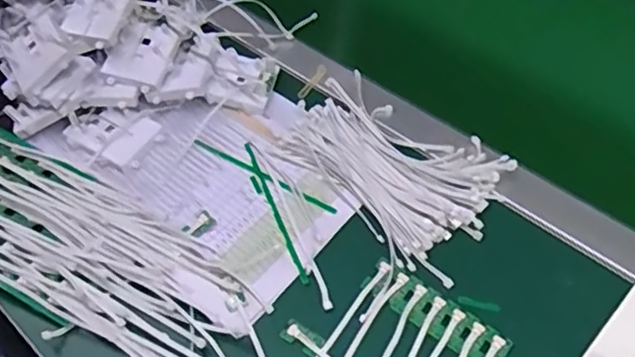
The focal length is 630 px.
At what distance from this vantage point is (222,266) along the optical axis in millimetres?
505

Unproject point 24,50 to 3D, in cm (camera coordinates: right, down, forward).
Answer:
(-27.8, -12.1, 56.7)

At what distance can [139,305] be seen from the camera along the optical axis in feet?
1.56

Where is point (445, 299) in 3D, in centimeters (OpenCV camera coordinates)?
(9.6, 9.2, 49.5)

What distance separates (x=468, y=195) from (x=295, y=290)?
166mm

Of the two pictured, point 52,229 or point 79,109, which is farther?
point 79,109

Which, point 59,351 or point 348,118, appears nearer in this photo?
point 59,351

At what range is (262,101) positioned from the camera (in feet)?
1.97

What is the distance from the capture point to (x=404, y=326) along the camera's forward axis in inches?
19.05

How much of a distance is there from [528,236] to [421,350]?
0.14 meters

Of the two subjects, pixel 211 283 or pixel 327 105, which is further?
pixel 327 105

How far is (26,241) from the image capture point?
50.2cm

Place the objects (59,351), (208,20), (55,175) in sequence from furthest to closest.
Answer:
(208,20), (55,175), (59,351)

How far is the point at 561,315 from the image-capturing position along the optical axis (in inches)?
19.53

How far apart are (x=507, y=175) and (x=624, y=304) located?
0.14 meters

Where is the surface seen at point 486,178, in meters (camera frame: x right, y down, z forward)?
(0.142, -0.001, 0.549)

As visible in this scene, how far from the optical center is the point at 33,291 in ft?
1.57

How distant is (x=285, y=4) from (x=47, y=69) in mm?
567

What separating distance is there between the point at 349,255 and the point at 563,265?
16.7 cm

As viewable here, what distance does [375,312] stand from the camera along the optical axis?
0.49m

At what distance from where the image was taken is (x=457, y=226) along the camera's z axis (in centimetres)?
52.6

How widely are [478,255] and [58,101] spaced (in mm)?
388

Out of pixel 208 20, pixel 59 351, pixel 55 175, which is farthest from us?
pixel 208 20
